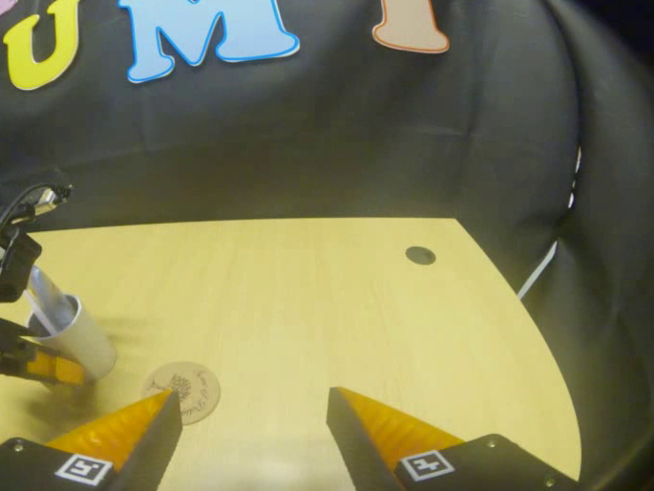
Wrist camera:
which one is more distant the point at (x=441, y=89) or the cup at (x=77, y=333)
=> the point at (x=441, y=89)
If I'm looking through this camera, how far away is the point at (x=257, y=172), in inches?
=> 21.7 in
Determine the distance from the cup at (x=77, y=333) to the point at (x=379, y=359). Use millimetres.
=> 321 mm
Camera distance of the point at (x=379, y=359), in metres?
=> 0.317 m
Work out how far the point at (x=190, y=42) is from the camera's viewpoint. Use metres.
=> 0.391 m
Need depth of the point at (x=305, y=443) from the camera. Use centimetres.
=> 22.1 cm
